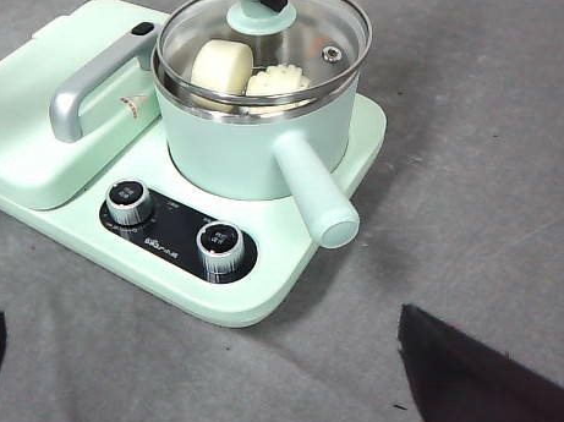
the roll distance from fingertips ... 332 millimetres
the ridged bun left or right of hand ... Right
end effector to the steamer axial ... 272 millimetres
the steamer L-R distance from jaws ... Right by 19 millimetres
TCP to the ridged bun along tool axis ... 320 millimetres
